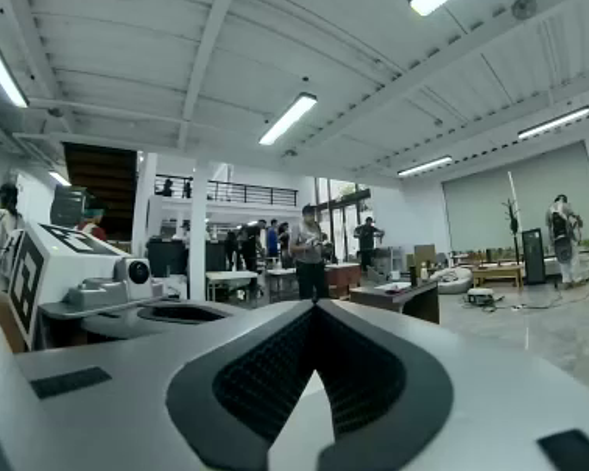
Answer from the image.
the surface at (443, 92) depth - 2.2 m
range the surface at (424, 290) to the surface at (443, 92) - 2.4 m
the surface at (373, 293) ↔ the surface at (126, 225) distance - 4.5 m
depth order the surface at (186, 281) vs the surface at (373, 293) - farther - the surface at (186, 281)
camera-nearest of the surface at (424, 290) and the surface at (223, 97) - the surface at (424, 290)
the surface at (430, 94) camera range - 2.3 m
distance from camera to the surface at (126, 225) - 4.1 m
